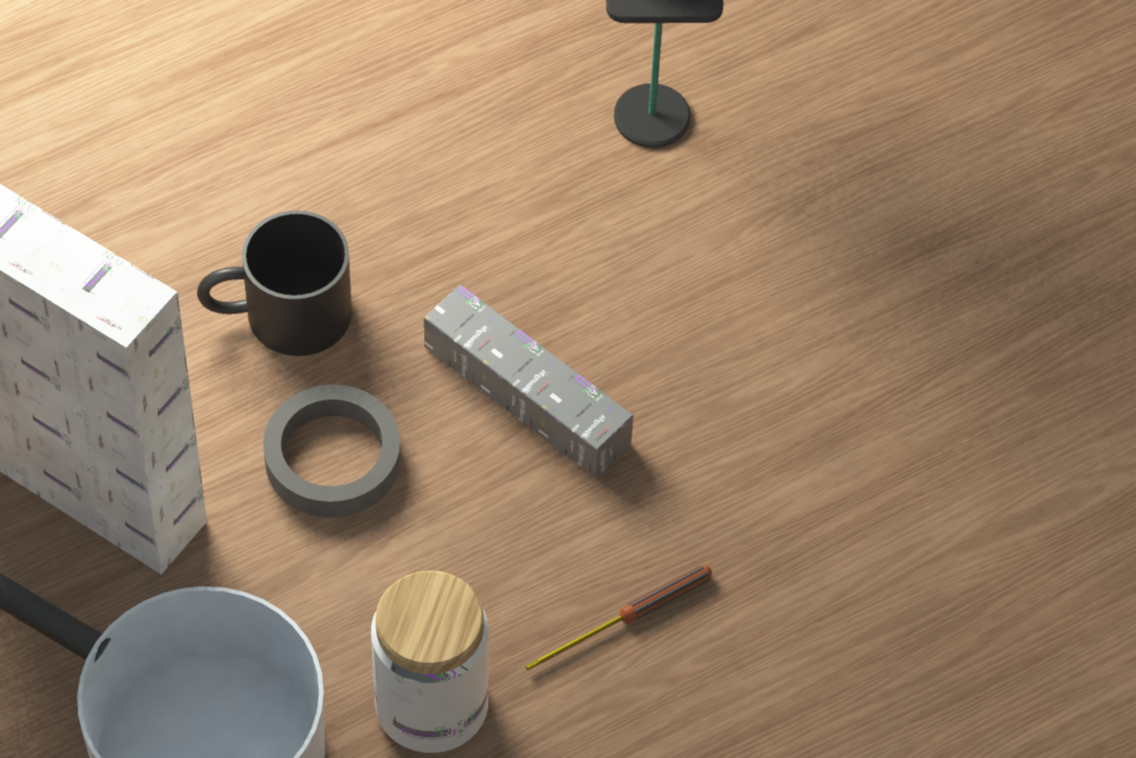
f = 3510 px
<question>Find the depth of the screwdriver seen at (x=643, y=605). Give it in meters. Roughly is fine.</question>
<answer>~2.6 metres</answer>
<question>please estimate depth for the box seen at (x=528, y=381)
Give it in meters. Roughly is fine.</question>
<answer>~2.6 metres</answer>
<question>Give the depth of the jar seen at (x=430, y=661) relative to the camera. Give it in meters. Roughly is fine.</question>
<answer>~2.4 metres</answer>
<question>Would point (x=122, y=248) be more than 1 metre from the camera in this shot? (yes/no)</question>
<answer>yes</answer>
